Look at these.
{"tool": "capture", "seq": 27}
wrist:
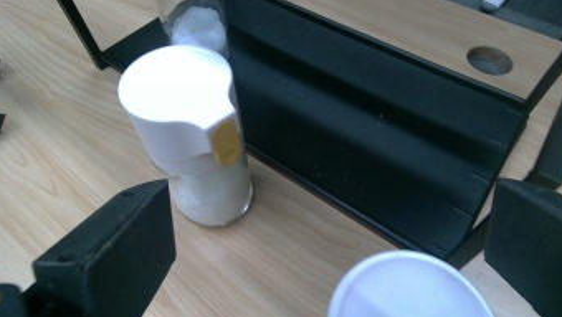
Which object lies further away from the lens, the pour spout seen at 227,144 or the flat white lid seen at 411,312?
the pour spout

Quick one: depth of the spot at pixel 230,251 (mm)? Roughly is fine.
271 mm

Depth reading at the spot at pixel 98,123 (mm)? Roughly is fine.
350 mm

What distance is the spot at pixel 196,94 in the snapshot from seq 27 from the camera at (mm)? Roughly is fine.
184 mm

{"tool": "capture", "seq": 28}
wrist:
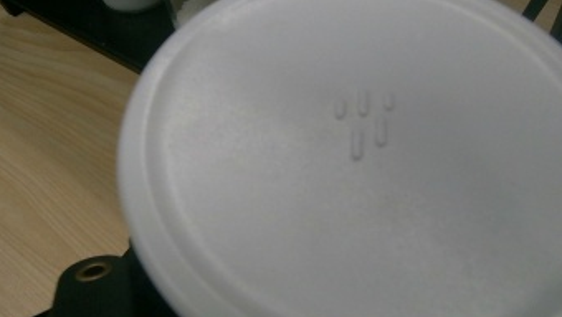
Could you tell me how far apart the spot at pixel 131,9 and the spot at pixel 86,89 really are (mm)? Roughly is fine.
78 mm

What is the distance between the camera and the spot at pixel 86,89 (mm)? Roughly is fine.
283 mm

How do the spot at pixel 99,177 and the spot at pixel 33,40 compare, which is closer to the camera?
the spot at pixel 99,177

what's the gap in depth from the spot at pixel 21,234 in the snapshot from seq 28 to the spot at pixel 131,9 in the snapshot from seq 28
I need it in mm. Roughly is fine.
82 mm

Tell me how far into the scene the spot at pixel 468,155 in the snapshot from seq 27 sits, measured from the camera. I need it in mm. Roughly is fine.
301 mm

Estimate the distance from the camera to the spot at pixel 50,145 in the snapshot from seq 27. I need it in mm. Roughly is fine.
334 mm

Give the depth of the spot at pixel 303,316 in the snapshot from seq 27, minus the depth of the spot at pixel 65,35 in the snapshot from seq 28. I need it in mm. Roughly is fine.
-74 mm

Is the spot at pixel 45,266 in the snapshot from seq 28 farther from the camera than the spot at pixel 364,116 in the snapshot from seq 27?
no

